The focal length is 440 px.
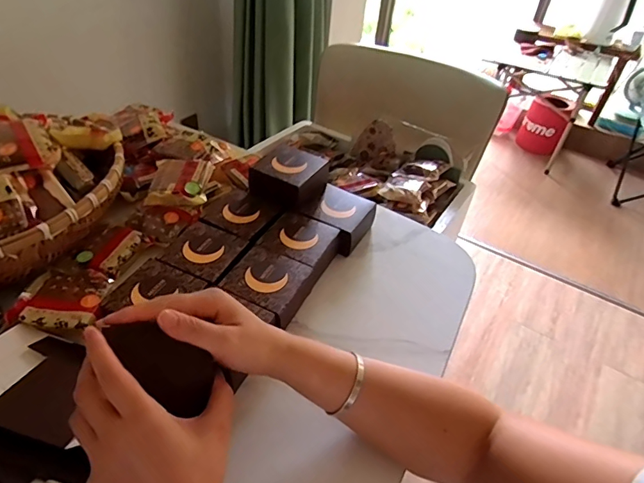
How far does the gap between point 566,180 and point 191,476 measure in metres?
2.197

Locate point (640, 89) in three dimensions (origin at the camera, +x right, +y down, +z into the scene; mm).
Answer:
(1401, -671, 2004)

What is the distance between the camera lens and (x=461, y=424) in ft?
1.299

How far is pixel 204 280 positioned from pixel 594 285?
165.2 cm

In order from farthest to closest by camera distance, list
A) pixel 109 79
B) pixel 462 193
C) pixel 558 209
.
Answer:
1. pixel 558 209
2. pixel 109 79
3. pixel 462 193

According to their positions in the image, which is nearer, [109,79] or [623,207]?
[109,79]

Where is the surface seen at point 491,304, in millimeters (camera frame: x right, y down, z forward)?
(575, 215, 1523)

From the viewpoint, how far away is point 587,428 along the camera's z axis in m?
1.269

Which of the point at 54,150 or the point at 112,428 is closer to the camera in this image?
the point at 112,428

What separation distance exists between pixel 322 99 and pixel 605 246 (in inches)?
52.79

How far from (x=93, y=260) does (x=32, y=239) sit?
3.40 inches

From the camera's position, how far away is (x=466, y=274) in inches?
24.29

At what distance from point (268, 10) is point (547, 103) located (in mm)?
1508

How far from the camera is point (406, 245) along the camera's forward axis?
65.0 centimetres

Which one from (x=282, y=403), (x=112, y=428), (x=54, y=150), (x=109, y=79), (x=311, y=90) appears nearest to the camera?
(x=112, y=428)

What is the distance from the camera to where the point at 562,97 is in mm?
2093

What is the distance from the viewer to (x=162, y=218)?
23.50 inches

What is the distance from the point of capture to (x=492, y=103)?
95.0cm

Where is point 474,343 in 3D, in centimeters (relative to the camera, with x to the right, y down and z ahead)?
(48.4, 32.5, 142.5)

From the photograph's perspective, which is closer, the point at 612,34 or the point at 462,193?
the point at 462,193

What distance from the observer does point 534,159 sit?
217.7 cm

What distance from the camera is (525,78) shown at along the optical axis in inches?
82.41

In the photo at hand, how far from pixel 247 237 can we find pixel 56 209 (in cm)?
22.7
